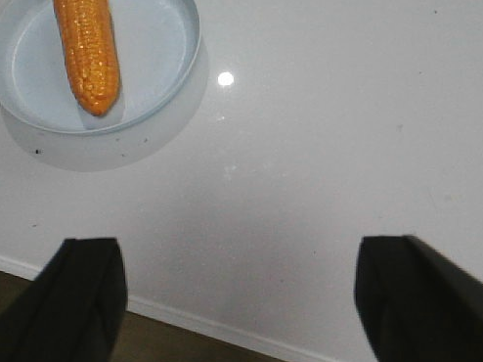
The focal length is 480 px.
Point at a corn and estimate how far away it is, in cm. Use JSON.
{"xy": [80, 1], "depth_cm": 39.7}
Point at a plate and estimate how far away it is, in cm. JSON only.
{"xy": [152, 6], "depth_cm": 44.5}
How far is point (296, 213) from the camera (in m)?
0.351
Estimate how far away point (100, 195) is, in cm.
37.1
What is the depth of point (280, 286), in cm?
33.1
